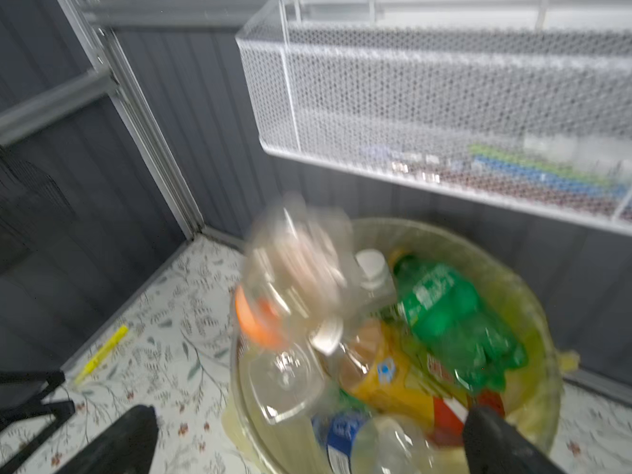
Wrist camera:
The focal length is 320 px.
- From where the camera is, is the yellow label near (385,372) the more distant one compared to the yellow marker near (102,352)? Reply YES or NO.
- NO
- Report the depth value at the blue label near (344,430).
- ~10.0in
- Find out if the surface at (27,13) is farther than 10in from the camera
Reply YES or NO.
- YES
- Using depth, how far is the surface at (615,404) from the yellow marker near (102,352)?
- ~33.9in
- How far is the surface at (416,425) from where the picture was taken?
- ~9.7in
